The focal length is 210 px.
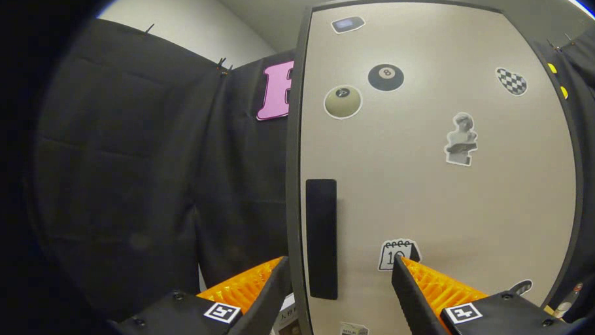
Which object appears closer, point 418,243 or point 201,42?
point 418,243

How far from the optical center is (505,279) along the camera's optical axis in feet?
0.38

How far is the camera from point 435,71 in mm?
185

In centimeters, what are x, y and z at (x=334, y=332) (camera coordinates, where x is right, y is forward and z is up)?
(3.0, 19.9, -24.9)

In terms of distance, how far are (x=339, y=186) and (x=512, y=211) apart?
0.19m

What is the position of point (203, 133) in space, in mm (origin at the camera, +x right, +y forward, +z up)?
(-523, 1085, 213)

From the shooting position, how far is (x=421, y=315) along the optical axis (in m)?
0.07

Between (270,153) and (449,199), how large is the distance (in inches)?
30.33

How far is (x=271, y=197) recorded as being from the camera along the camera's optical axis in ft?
2.78

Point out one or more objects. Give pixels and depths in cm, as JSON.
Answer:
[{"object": "black vertical handle", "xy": [321, 239], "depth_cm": 21.2}]

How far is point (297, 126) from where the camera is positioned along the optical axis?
25.2 cm

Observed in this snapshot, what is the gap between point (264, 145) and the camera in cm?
90.7

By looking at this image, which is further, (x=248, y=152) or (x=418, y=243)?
(x=248, y=152)

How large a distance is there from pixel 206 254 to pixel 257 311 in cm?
103.4

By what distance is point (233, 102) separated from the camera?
1.07 meters

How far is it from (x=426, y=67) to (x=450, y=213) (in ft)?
0.63

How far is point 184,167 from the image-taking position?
96.1cm
